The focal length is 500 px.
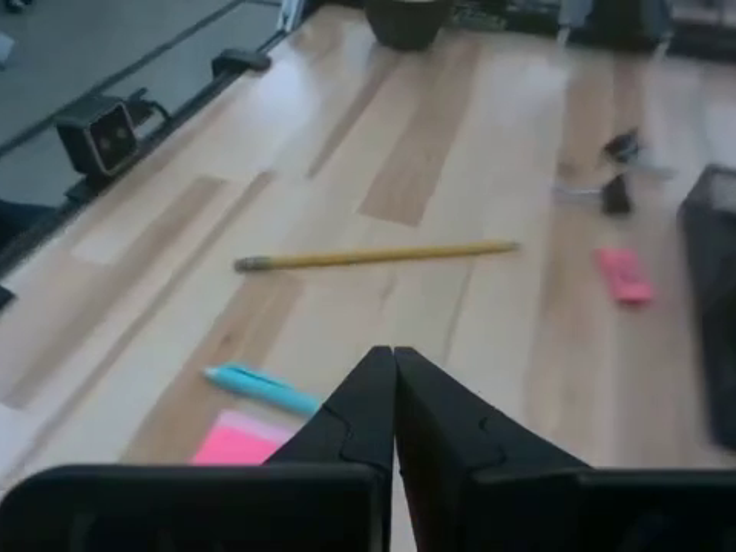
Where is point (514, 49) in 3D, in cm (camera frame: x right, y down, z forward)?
(16.9, -26.3, 58.7)

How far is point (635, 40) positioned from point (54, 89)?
2.511m

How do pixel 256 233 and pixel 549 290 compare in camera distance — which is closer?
pixel 549 290

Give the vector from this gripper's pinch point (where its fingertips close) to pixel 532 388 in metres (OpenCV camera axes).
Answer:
(0.082, 0.041, 0.161)

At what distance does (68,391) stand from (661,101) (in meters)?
0.571

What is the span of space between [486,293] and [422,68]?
325 millimetres

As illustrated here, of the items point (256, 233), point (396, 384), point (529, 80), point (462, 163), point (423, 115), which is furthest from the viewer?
point (529, 80)

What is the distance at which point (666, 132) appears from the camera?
0.468 metres

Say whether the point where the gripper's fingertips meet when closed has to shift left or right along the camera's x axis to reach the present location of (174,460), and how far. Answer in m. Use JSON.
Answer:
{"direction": "left", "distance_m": 0.098}

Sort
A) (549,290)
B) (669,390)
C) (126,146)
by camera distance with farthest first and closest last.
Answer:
(126,146)
(549,290)
(669,390)

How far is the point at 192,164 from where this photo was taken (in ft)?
1.304

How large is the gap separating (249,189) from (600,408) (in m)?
0.278

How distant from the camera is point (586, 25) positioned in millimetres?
600

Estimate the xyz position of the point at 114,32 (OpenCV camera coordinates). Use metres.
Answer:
(-1.432, -1.370, 2.733)

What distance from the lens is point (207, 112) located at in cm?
45.7

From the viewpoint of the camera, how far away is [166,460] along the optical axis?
23.1cm

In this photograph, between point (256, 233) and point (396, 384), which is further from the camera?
point (256, 233)

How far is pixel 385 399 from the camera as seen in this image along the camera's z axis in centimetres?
7.8

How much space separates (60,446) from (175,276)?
0.118 metres

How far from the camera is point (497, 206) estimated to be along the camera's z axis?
379mm

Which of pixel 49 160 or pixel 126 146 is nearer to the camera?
pixel 126 146

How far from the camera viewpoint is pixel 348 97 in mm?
490

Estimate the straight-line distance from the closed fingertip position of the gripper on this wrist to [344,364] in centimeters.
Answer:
16.9

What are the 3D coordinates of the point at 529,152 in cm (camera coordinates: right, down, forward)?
(13.8, -10.6, 43.4)

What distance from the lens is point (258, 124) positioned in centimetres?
44.6

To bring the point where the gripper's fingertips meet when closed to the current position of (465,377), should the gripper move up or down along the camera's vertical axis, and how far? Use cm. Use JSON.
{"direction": "down", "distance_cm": 3.6}

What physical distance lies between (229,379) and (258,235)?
12.0 centimetres
